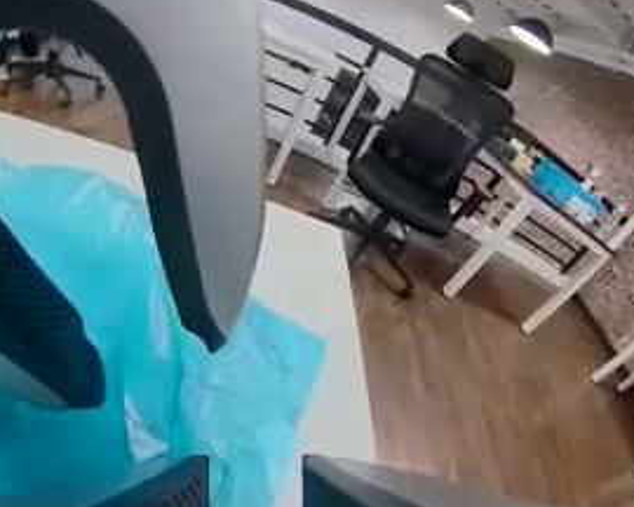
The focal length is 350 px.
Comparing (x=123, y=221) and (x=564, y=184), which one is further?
(x=564, y=184)

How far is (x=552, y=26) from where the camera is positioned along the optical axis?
464.0cm

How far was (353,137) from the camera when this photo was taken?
2.634 meters

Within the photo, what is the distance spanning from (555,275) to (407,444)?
3.071 meters

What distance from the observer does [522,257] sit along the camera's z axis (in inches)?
125.86

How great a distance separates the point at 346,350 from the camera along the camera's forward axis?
18.8 cm

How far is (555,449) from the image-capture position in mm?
1451

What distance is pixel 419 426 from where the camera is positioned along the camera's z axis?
1.196 metres

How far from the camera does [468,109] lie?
1.612 meters

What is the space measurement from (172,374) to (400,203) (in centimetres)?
136.9

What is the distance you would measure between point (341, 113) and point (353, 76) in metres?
0.346

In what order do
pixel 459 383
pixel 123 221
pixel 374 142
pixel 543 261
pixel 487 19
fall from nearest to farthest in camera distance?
pixel 123 221, pixel 459 383, pixel 374 142, pixel 543 261, pixel 487 19

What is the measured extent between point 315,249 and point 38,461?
20.0 cm

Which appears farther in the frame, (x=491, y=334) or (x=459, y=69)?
(x=491, y=334)

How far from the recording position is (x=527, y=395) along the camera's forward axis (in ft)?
5.478

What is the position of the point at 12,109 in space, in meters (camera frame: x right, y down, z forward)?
(-1.644, -0.847, 1.466)

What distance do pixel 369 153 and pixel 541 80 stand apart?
4.827m

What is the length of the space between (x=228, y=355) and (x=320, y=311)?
2.70 inches

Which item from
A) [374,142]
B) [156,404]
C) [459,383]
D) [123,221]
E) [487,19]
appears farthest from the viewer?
[487,19]

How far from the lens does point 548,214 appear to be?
1.653m

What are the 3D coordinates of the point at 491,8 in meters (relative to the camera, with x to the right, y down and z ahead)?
(3.051, -4.118, 5.207)

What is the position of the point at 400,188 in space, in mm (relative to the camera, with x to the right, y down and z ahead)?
(362, -278, 1529)

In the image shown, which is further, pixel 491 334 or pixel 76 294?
pixel 491 334
